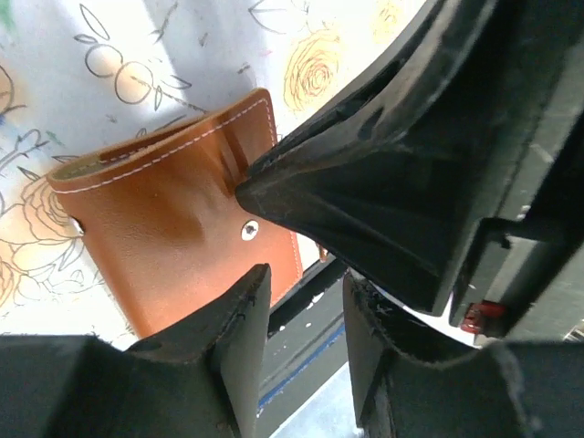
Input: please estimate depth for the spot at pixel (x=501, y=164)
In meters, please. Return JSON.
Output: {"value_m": 0.061}
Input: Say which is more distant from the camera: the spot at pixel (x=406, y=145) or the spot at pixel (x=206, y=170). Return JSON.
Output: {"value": "spot at pixel (x=206, y=170)"}
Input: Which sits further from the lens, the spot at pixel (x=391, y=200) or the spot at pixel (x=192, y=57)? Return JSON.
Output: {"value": "spot at pixel (x=192, y=57)"}
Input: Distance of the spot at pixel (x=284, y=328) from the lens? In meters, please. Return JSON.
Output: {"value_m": 0.251}
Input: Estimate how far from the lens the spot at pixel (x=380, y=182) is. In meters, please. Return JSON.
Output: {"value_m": 0.100}
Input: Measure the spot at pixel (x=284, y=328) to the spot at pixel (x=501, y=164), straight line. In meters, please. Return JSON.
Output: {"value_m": 0.209}
